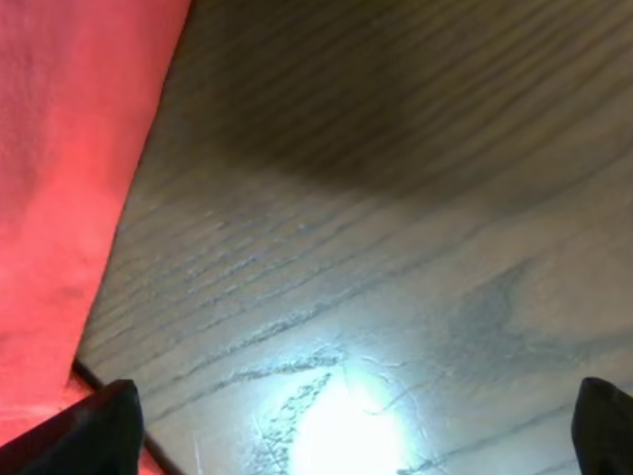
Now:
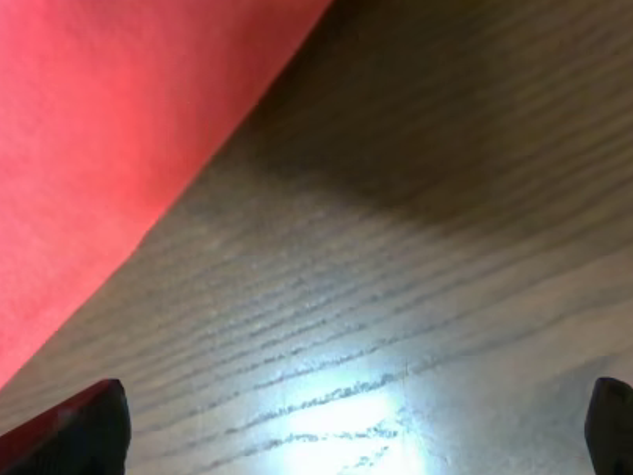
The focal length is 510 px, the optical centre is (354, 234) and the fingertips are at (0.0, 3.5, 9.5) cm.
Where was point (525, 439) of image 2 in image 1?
[458, 350]
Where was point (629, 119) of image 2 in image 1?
[518, 35]
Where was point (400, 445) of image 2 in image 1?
[341, 371]
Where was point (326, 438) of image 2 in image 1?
[269, 372]
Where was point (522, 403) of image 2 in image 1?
[451, 316]
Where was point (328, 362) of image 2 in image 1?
[262, 299]
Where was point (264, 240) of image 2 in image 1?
[185, 188]
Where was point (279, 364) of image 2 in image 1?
[216, 307]
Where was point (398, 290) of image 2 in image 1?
[320, 222]
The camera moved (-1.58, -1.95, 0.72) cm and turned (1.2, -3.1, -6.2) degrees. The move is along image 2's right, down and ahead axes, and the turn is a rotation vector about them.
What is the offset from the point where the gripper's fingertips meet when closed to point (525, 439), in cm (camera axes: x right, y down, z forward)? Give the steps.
Same point in image 1: (458, 350)
Lens distortion: small
With the camera's turn undone = (458, 350) rotated by (-1.2, 3.1, 6.2) degrees = (474, 375)
Disparity in y = 375 - 439 = -64 px
Pixels from centre = 375 - 234 = 141 px
Depth = (focal length · move down - pixels from centre · move ahead) / disparity = (510 · (-1.95) - 141 · 0.72) / (-64) = (-994.5 - 101.52) / (-64) = -1096.02 / (-64) = 17.1 cm
Right of the camera = (x - centre x) · depth / focal length = (525 - 354) · 17.1 / 510 = 5.7 cm
Down from the camera = (y - centre y) · depth / focal length = (439 - 234) · 17.1 / 510 = 6.9 cm
From the fingertips = (right, down, depth) - fingertips = (5.7, 6.9, 17.1) - (0.0, 3.5, 9.5) = (5.7, 3.4, 7.6) cm
Between the fingers? no
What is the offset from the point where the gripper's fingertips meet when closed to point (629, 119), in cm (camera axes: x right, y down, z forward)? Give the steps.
Same point in image 1: (518, 35)
Lens distortion: small
With the camera's turn undone = (518, 35) rotated by (-1.2, 3.1, 6.2) degrees = (568, 64)
Disparity in x = 568 - 629 = -61 px
Pixels from centre = 568 - 354 = 214 px
Depth = (focal length · move right - pixels from centre · move ahead) / disparity = (510 · (-1.58) - 214 · 0.72) / (-61) = (-805.8 - 154.08) / (-61) = -959.88 / (-61) = 15.7 cm
Right of the camera = (x - centre x) · depth / focal length = (629 - 354) · 15.7 / 510 = 8.5 cm
Down from the camera = (y - centre y) · depth / focal length = (119 - 234) · 15.7 / 510 = -3.5 cm
From the fingertips = (right, down, depth) - fingertips = (8.5, -3.5, 15.7) - (0.0, 3.5, 9.5) = (8.5, -7.0, 6.2) cm
Between the fingers? no
